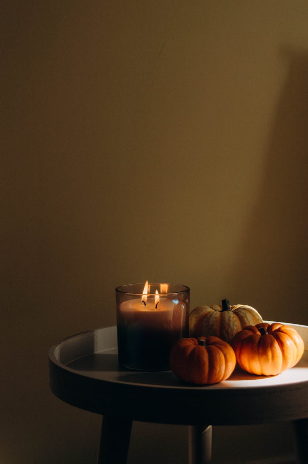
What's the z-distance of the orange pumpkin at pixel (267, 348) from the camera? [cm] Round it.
89 centimetres
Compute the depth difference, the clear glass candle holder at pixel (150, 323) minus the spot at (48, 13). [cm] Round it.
-32 centimetres
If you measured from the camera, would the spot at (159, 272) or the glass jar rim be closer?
the glass jar rim
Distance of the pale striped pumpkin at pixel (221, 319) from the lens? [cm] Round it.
98 centimetres
